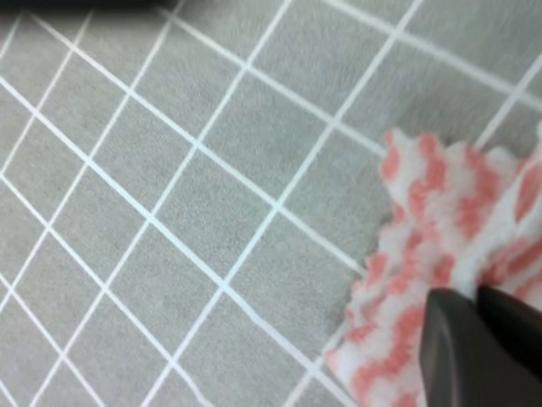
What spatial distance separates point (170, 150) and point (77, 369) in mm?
109

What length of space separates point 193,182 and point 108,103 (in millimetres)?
65

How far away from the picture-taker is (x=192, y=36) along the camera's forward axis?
23.1 cm

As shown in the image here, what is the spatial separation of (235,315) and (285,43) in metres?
0.11

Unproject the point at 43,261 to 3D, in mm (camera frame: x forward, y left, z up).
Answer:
(257, 108, -21)

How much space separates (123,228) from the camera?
23.6cm

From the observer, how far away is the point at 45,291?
0.25 meters

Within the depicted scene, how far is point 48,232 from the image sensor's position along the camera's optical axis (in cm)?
25.8

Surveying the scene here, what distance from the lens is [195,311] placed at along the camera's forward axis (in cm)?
21.4

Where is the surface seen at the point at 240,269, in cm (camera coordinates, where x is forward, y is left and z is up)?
(20.7, 0.8, -2.0)

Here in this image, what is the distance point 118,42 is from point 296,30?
0.308 ft

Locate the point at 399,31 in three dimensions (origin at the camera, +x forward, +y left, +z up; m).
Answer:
(0.190, -0.050, 0.068)

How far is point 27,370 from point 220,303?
11.3 centimetres

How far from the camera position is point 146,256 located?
0.23m

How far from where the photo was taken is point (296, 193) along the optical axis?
7.83 inches

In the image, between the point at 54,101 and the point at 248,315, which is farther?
the point at 54,101

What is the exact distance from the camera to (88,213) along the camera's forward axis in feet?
0.81

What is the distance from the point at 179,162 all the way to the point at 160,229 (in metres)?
0.03

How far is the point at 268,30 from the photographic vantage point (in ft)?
0.70
